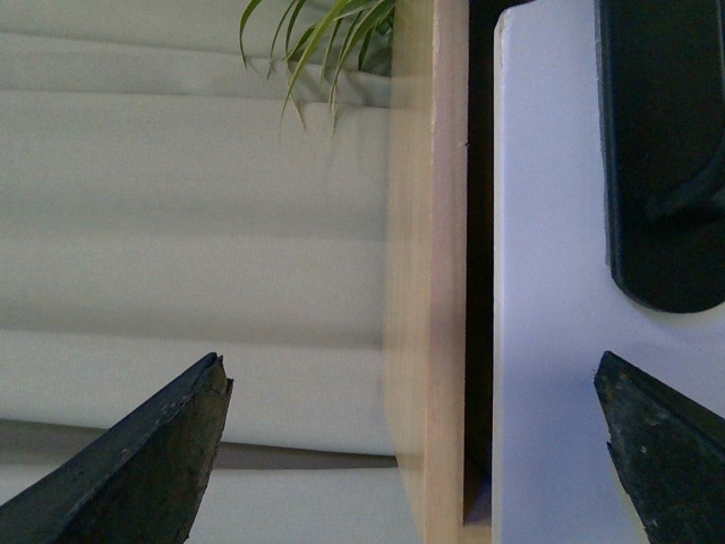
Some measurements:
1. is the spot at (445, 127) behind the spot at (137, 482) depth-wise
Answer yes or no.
yes
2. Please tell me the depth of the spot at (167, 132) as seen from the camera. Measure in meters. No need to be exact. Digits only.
0.44
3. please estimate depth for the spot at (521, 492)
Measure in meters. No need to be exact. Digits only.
0.11
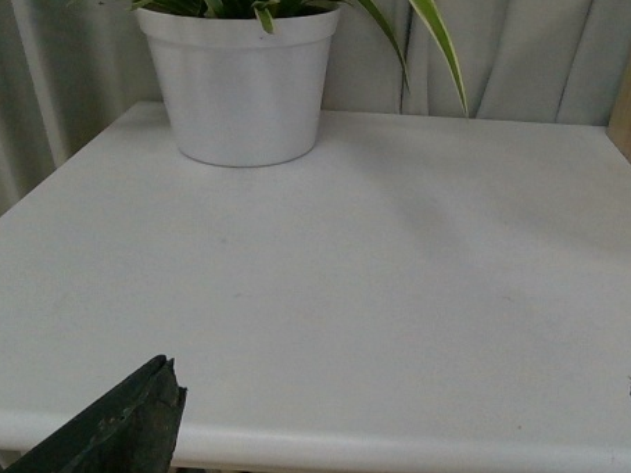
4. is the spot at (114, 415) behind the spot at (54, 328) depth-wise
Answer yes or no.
no
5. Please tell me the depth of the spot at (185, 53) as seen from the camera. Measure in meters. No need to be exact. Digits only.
0.47
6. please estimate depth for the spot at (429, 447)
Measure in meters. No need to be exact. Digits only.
0.26
